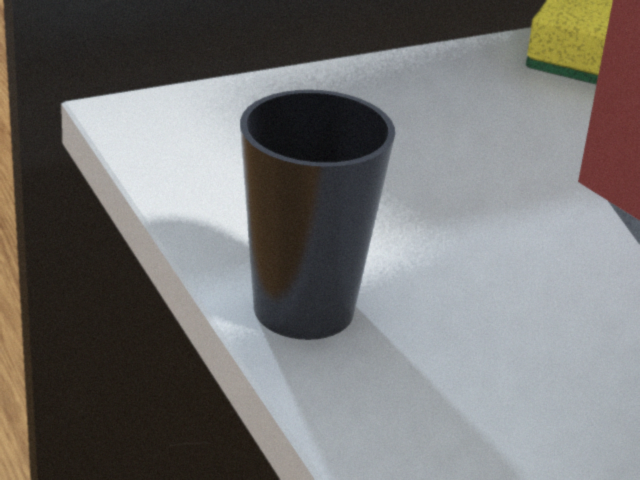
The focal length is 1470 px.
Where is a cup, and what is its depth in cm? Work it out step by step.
Pixel: (311, 205)
Edge pixels: (317, 90), (317, 338)
Apparent span = 338 - 90 = 248 px
Real span ≈ 11.0 cm
Distance = focal length · real span / apparent span = 1470 · 11.0 / 248 = 65.2 cm
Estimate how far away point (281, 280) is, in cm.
63.7
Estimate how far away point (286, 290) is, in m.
0.639
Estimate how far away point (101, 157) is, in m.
0.776
